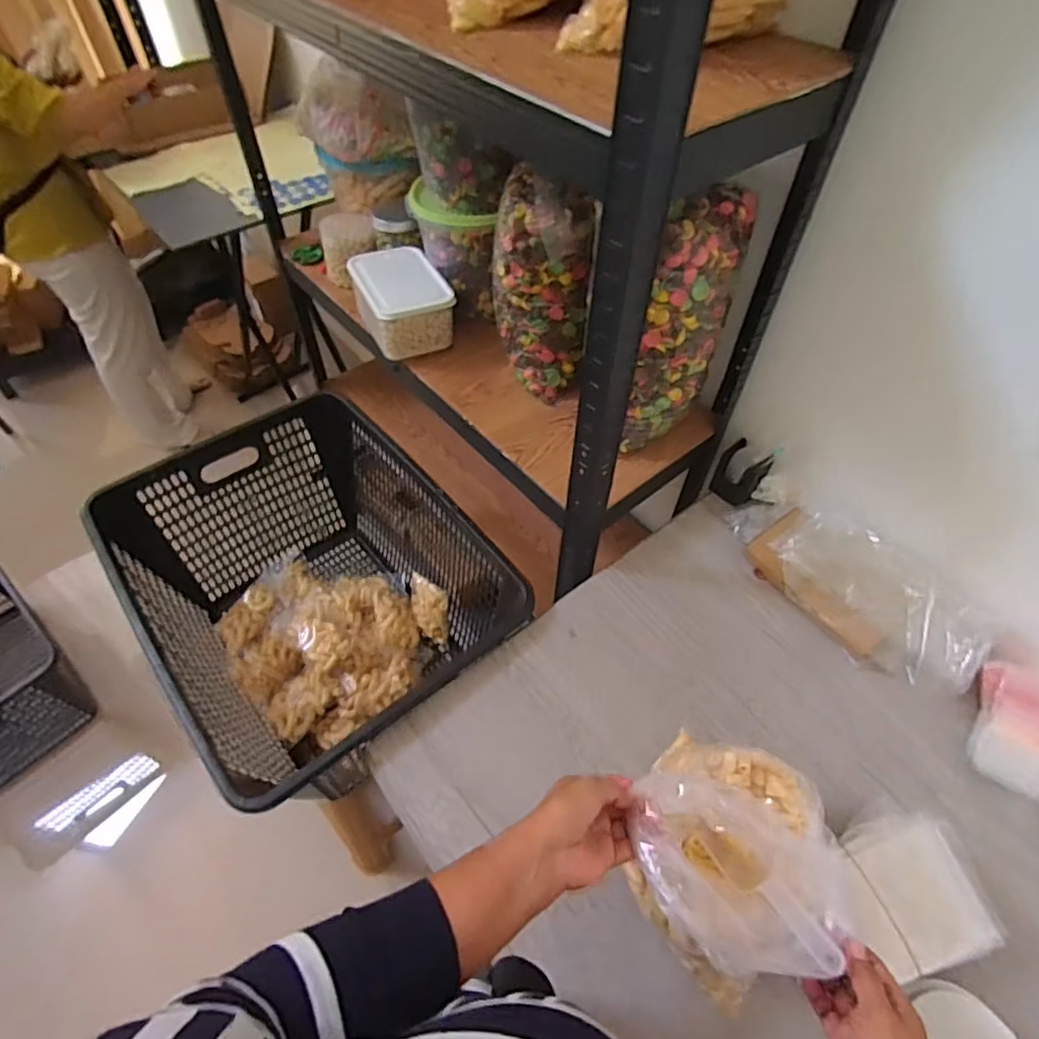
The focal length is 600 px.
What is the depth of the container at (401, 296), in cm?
96.3
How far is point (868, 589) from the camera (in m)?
0.723
